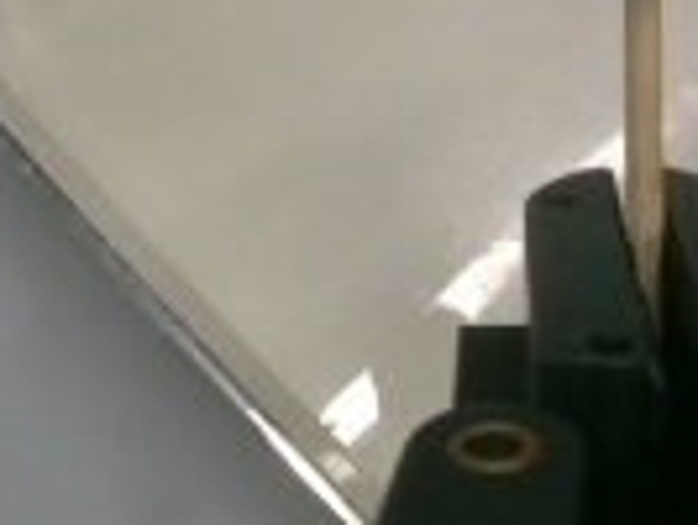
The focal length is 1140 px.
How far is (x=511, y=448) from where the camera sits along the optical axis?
2.84 inches

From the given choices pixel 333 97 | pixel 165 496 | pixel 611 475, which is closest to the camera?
pixel 611 475

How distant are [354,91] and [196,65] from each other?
0.081 feet

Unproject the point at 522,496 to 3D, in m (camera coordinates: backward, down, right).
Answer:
(-0.066, 0.013, 0.010)

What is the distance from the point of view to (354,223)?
6.73 inches

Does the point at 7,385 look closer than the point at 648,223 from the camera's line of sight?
No

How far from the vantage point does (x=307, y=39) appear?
184 mm

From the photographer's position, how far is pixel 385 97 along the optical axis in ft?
0.59

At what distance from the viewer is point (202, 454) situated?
0.16m

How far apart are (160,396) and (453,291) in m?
0.04

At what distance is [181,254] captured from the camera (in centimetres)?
16.8

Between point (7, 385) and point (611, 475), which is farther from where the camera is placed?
point (7, 385)

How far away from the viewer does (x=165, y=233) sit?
0.555 feet

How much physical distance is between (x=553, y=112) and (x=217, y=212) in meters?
0.06

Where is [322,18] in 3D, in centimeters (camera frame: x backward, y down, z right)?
(-18.6, -4.0, -0.4)

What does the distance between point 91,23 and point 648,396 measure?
0.13 m

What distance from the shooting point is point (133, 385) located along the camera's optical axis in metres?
0.16
